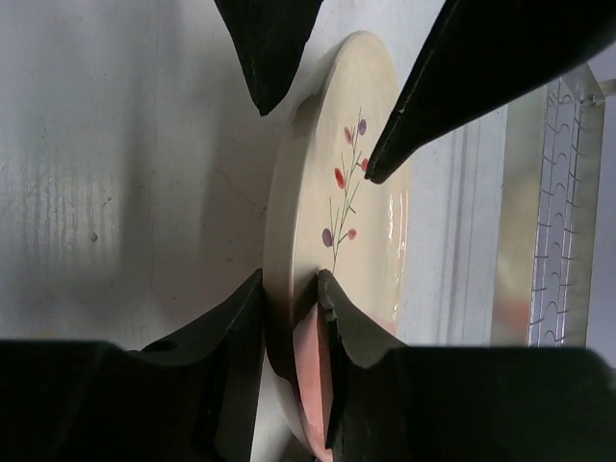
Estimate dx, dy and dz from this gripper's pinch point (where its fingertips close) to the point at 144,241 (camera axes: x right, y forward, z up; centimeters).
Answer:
(-6.6, 1.7, 1.5)

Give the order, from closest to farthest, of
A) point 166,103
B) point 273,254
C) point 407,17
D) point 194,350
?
point 194,350 < point 273,254 < point 166,103 < point 407,17

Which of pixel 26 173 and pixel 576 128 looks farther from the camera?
pixel 576 128

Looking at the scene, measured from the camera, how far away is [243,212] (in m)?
0.203

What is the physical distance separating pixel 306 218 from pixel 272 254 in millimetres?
18

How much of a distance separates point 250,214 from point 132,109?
0.251 feet

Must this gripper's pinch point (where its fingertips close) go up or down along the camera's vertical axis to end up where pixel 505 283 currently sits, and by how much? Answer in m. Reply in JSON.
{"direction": "down", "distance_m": 0.025}

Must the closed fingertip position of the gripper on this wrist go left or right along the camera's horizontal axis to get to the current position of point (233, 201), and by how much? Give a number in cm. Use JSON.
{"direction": "left", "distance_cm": 3.3}

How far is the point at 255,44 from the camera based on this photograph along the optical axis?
100 millimetres

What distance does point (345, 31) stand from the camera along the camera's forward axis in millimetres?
250

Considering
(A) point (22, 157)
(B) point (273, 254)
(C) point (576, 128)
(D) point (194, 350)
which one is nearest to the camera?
(D) point (194, 350)

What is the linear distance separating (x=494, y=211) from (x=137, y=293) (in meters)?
0.422

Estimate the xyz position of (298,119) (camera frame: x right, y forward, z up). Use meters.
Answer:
(-0.003, 0.125, 0.039)

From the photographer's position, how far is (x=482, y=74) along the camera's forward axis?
0.065 meters

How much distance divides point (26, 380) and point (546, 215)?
514mm

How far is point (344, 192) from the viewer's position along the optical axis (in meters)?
0.164

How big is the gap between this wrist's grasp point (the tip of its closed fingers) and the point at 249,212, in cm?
6.9

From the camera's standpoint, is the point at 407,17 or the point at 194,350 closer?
the point at 194,350

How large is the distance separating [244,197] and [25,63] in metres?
0.105

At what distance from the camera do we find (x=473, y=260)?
1.373ft

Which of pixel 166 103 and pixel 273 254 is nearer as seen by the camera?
pixel 273 254

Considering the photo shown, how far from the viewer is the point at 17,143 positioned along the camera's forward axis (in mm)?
133

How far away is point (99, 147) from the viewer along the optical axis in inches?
5.99

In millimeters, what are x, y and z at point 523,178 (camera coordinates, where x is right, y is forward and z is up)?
(186, 325, 51)

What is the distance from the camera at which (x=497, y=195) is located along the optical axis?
1.503 feet

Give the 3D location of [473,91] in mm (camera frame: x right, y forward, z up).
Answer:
(30, 69, 27)

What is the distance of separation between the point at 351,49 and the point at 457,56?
0.104m
